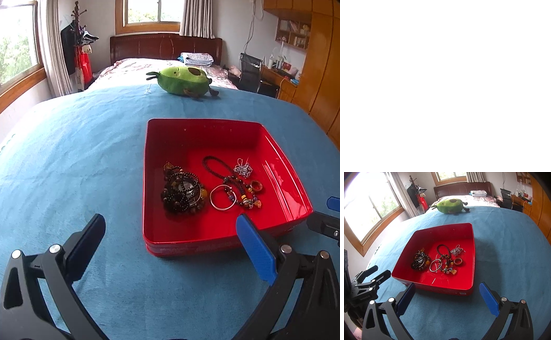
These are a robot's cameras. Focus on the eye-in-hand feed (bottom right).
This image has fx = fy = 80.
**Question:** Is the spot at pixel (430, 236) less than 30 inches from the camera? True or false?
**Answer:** True.

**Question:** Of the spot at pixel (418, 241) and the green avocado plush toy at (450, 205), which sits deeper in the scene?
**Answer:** green avocado plush toy at (450, 205)

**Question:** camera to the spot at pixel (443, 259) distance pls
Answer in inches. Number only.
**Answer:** 11.0

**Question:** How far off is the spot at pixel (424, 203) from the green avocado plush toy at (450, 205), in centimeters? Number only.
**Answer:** 197.5

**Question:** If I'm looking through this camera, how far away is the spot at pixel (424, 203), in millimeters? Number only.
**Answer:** 1783

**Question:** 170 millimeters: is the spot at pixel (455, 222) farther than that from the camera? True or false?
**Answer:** True.

